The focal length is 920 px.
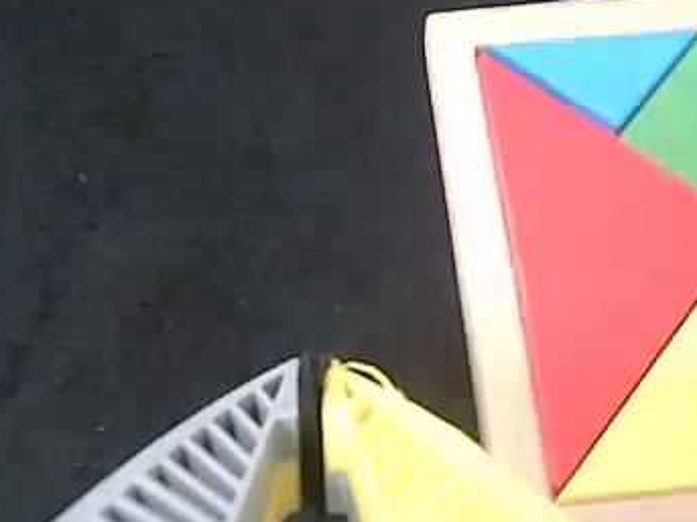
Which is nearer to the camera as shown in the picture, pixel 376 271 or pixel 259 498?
pixel 259 498

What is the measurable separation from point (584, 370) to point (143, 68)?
0.395ft

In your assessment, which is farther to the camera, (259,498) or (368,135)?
(368,135)

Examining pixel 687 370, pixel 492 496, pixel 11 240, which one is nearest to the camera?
pixel 492 496

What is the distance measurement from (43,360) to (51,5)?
0.294ft

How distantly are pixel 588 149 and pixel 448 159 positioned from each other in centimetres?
3.0

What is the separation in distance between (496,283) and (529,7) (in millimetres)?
69

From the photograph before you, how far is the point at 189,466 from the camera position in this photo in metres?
0.109

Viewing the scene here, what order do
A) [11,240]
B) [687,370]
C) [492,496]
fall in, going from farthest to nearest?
1. [11,240]
2. [687,370]
3. [492,496]

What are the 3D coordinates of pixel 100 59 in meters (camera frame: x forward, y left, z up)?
(0.217, 0.058, 0.047)

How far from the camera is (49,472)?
18.2 cm

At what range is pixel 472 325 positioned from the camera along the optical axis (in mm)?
184

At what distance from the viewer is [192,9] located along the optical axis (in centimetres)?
22.1

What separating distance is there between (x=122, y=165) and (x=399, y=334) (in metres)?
0.073

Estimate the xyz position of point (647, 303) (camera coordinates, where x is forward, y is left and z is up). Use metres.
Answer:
(0.184, -0.059, -0.008)

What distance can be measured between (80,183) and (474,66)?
0.301 feet

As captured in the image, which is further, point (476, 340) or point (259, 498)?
point (476, 340)

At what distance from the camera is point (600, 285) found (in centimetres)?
18.5

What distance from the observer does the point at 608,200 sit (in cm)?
19.2

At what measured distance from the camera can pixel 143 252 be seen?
198mm

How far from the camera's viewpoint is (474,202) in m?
0.193

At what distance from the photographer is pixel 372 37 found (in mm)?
216

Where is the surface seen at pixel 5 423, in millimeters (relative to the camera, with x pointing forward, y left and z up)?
(186, 68, -32)
